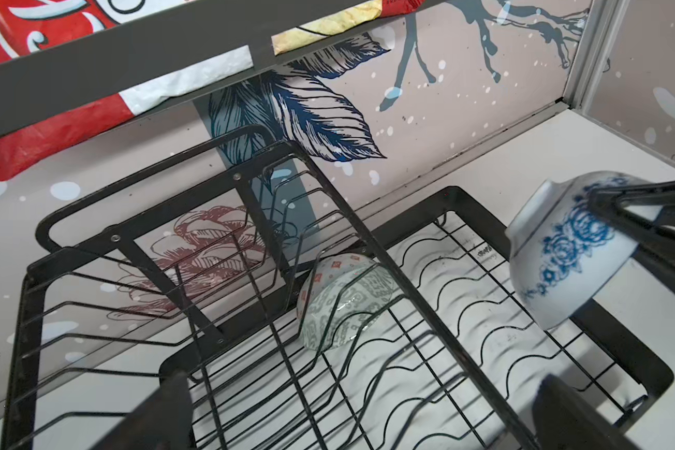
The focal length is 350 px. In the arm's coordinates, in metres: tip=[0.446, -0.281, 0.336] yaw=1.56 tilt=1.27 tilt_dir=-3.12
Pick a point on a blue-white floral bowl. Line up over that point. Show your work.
Blue-white floral bowl: pixel (569, 251)
Where the gripper would land: below the image
Offset right in the image ≈ 0.117 m
Offset up in the image ≈ 0.089 m
Image right, in the arm's axes = (cos(yaw), sin(yaw)) = (cos(1.56), sin(1.56)) = (0.011, 1.000)
Image up, in the arm's axes = (-sin(yaw), cos(yaw)) = (-1.000, 0.011)
Move = offset right * image right + offset up * image up = 0.117 * (0.011, 1.000) + 0.089 * (-1.000, 0.011) = (-0.088, 0.118) m
New position = tip + move = (0.446, -0.281) + (-0.088, 0.118) = (0.358, -0.163) m
Length of the move = sqrt((-0.088)^2 + 0.118^2) = 0.147 m
Lined up before the move (within 0.02 m)? 0.147 >= 0.02, so no
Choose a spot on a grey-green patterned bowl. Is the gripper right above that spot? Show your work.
Grey-green patterned bowl: pixel (352, 309)
Where the gripper would land: below the image
Offset right in the image ≈ -0.037 m
Offset up in the image ≈ 0.185 m
Image right, in the arm's axes = (cos(yaw), sin(yaw)) = (cos(1.56), sin(1.56)) = (0.011, 1.000)
Image up, in the arm's axes = (-sin(yaw), cos(yaw)) = (-1.000, 0.011)
Move = offset right * image right + offset up * image up = -0.037 * (0.011, 1.000) + 0.185 * (-1.000, 0.011) = (-0.185, -0.035) m
New position = tip + move = (0.446, -0.281) + (-0.185, -0.035) = (0.261, -0.316) m
Length of the move = sqrt((-0.185)^2 + (-0.035)^2) = 0.188 m
Lined up (within 0.02 m)? 0.188 >= 0.02, so no
